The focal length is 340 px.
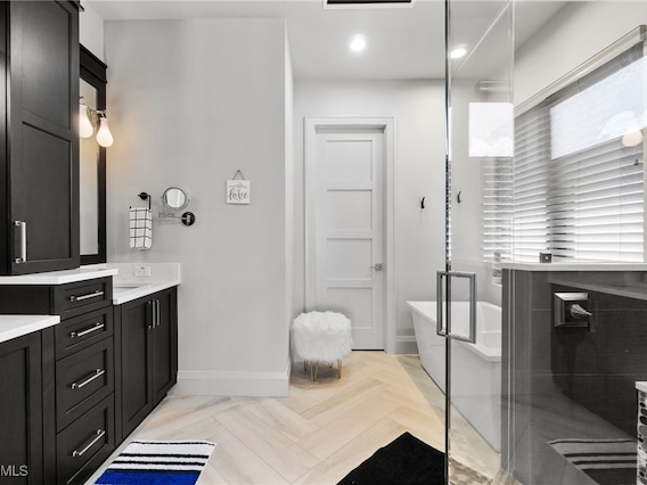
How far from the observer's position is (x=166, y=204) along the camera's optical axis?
253cm

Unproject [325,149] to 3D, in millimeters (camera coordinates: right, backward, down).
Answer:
(14, -3572, -965)

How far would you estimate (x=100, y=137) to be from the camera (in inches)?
95.1

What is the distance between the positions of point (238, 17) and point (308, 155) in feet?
4.31

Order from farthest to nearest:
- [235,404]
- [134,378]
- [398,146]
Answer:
[398,146], [235,404], [134,378]

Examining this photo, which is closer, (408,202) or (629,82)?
(629,82)

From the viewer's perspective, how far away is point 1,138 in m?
1.41

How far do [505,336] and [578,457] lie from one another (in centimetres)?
62

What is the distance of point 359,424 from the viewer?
221 centimetres

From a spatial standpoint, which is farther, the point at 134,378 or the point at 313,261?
the point at 313,261

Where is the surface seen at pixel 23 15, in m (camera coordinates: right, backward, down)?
(-1.34, -1.50, -1.01)

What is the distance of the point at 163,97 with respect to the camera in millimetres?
2563

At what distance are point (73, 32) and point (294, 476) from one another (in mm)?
2607

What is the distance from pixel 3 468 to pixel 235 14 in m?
2.83

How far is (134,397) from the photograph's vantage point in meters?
1.99

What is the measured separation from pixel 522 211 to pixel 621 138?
432 mm

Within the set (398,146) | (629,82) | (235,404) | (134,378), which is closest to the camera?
(629,82)

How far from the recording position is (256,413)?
2.30 metres

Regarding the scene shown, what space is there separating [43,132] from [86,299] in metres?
0.83

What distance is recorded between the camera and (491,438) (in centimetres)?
133

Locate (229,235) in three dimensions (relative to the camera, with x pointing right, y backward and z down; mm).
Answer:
(-714, -2583, -57)

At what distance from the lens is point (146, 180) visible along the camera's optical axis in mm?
2575

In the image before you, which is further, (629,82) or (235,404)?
(235,404)
